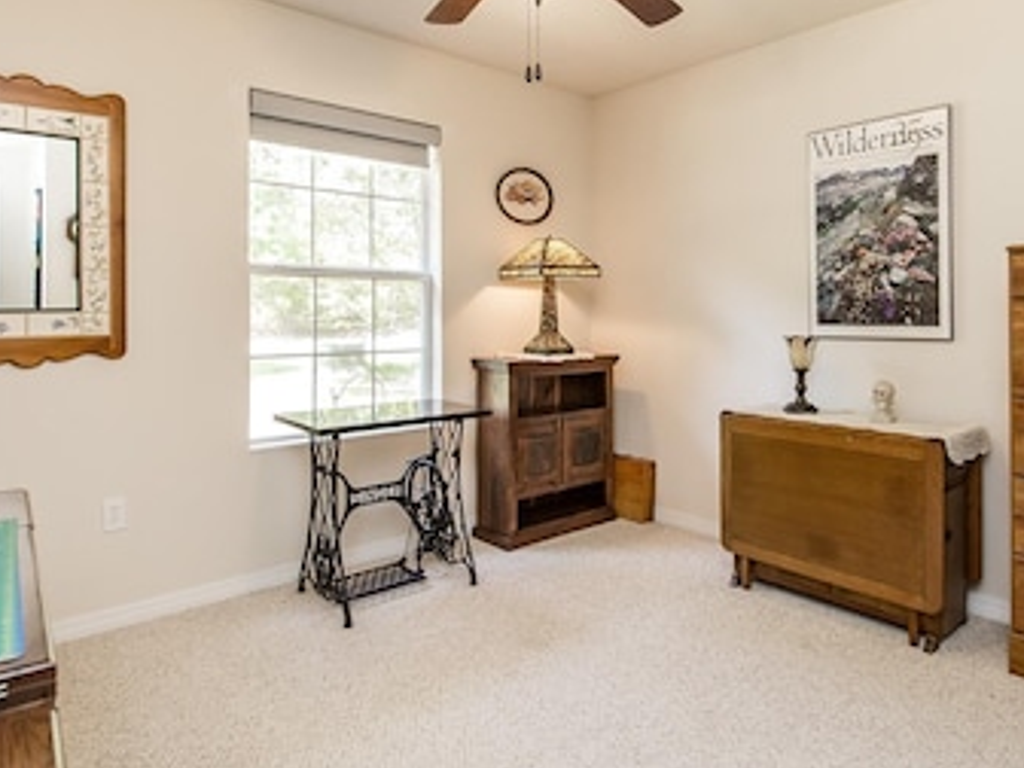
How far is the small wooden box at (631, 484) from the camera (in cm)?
429.7
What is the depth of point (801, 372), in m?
3.426
